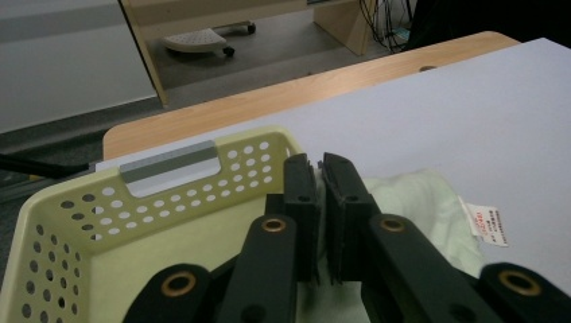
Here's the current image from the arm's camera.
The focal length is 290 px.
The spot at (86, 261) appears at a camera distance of 25.7 centimetres.
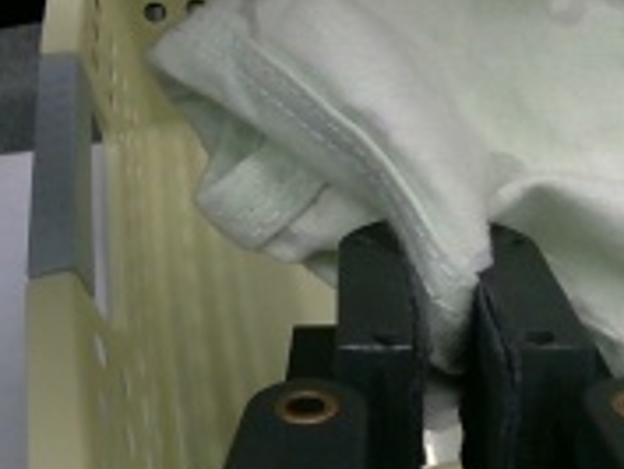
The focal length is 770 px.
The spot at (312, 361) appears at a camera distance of 8.5 centimetres.
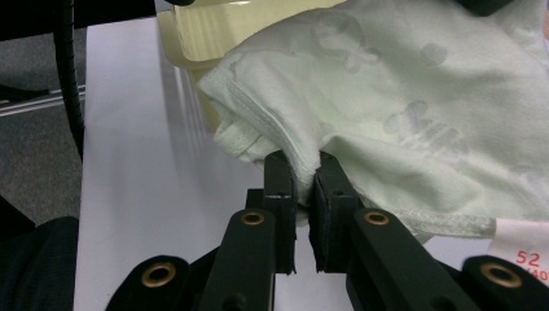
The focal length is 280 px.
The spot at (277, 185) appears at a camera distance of 7.9 centimetres.
